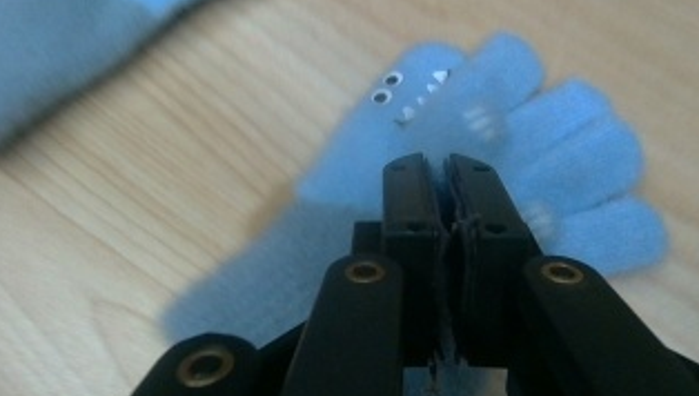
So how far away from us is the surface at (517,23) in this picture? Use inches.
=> Somewhere near 6.0 in.
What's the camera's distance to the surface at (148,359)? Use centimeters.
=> Around 12.1 cm.
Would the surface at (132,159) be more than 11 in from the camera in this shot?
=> No.
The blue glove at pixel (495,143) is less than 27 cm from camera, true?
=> Yes.
